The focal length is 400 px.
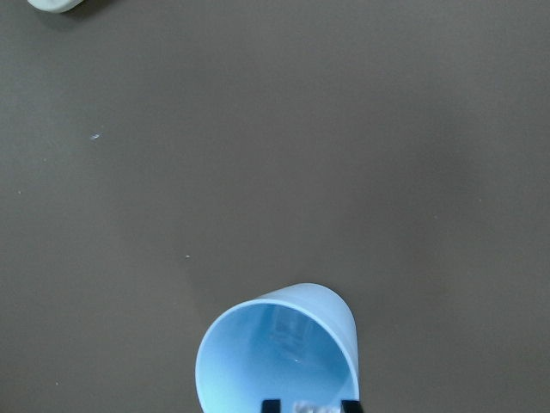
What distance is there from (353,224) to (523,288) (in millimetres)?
100

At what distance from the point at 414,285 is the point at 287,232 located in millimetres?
84

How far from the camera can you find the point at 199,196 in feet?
0.915

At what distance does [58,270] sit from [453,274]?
0.291 meters

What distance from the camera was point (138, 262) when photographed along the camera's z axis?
0.295 metres

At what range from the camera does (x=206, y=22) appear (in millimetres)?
274

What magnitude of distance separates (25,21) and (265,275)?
28.4 cm

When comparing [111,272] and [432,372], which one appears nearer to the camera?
[432,372]

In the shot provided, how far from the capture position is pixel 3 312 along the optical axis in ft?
1.107

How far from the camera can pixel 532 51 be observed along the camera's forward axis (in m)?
0.216

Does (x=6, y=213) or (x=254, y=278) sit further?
(x=6, y=213)

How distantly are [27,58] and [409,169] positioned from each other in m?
0.310

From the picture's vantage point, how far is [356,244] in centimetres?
24.7

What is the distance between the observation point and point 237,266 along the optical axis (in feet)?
0.891

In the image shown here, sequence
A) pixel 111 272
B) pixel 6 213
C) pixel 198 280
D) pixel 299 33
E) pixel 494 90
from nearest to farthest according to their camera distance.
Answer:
pixel 494 90 → pixel 299 33 → pixel 198 280 → pixel 111 272 → pixel 6 213

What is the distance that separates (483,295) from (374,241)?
6.7 centimetres

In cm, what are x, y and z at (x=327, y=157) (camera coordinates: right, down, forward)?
(3.3, -3.0, 25.1)

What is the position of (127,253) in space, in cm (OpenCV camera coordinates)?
(-11.1, 3.6, 29.8)

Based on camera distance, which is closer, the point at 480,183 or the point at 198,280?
the point at 480,183

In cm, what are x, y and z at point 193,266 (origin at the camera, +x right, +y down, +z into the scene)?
(-5.8, 4.3, 28.2)

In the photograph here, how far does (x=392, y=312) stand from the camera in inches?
9.53

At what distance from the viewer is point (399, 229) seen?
9.43 inches

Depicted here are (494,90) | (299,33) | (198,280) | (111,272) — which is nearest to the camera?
(494,90)
